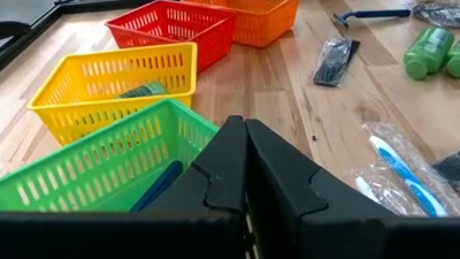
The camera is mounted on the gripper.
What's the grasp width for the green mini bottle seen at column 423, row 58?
about 4.1 cm

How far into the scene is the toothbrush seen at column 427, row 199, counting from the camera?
about 28.5 cm

